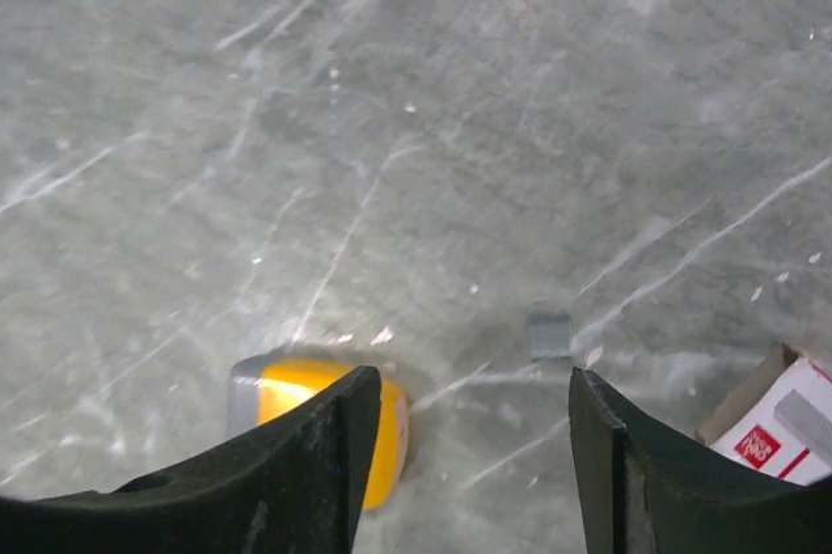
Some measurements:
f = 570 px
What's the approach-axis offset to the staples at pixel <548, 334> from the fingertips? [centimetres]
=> Around 2.8 cm.
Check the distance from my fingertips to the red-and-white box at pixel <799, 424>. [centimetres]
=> Around 9.3 cm.
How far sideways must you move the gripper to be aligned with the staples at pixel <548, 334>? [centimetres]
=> 2.2 cm to the right.
